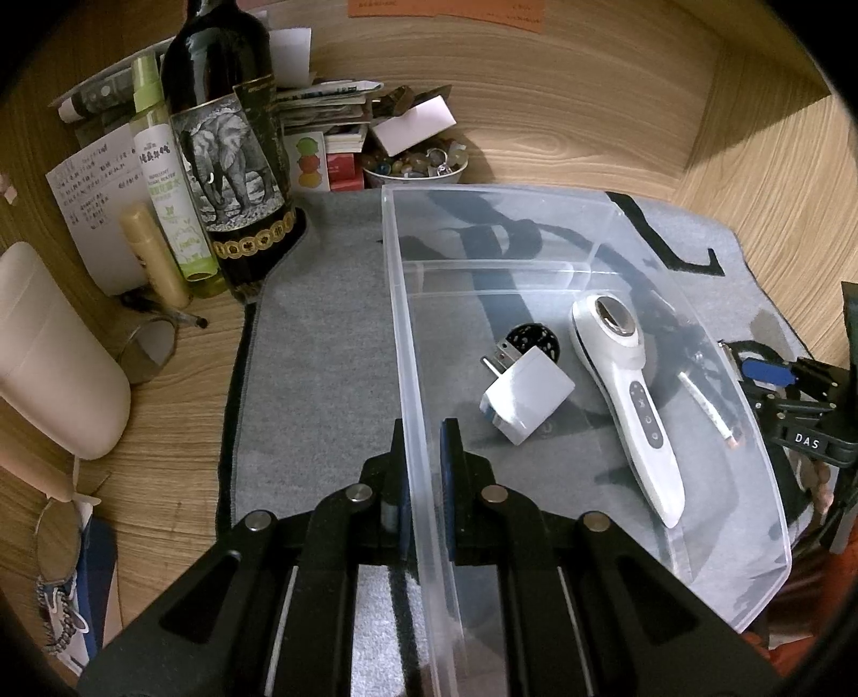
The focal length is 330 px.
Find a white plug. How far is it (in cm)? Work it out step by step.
Location: (529, 390)
Opposite edges: (486, 416), (546, 356)
Size in the image = √((546 − 486)² + (416 − 356)²) = 85 px
Actual size ≈ 4.1 cm
Distance from the camera = focal length × actual size ÷ size in the image = 330 × 4.1 ÷ 85 = 15.9 cm
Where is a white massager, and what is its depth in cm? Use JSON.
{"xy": [603, 327], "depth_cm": 16.9}
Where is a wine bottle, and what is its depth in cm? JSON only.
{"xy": [242, 223], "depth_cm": 17.1}
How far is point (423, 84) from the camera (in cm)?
27.2
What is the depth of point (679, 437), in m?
0.167
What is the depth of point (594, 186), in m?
0.404
